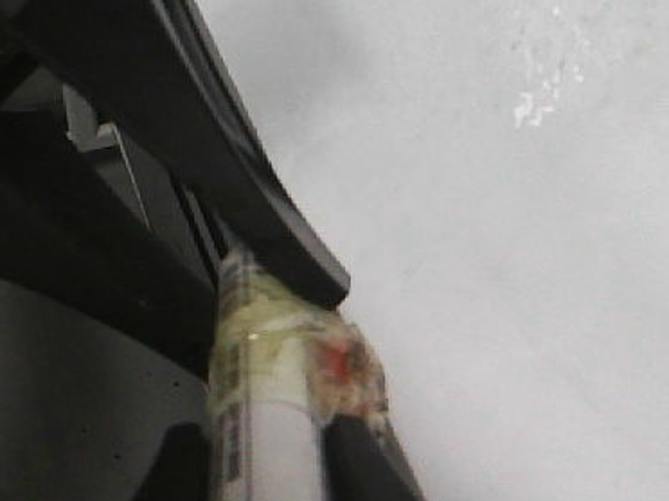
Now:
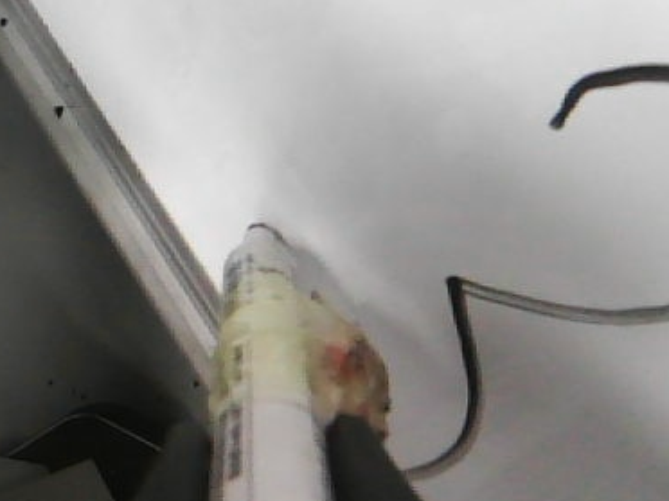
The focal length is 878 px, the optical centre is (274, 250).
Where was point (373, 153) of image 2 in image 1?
[557, 276]
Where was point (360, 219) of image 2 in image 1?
[529, 333]
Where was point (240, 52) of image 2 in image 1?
[437, 174]
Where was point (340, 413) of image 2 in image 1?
on the gripper
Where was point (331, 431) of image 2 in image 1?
on the gripper
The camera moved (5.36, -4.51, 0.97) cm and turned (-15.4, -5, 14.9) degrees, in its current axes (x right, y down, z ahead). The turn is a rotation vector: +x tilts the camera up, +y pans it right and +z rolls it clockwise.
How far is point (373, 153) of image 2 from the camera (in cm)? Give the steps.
Match in image 1: (557, 276)
Lens distortion: small
Without the rotation = (557, 276) rotated by (15.4, 5, -14.9) degrees = (622, -56)
Shift in x = 622 − 373 = 249 px
Pixels from centre = 622 − 274 = 348 px
Depth = (focal length × move right − pixels from centre × move ahead) / shift = (878 × 5.36 − 348 × 0.97) / 249 = (4706.08 − 337.56) / 249 = 4368.52 / 249 = 17.5 cm
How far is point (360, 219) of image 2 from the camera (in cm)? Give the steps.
Match in image 1: (529, 333)
Lens distortion: small
Without the rotation = (529, 333) rotated by (15.4, 5, -14.9) degrees = (603, 14)
Shift in x = 603 − 360 = 243 px
Pixels from centre = 603 − 274 = 329 px
Depth = (focal length × move right − pixels from centre × move ahead) / shift = (878 × 5.36 − 329 × 0.97) / 243 = (4706.08 − 319.13) / 243 = 4386.95 / 243 = 18.1 cm
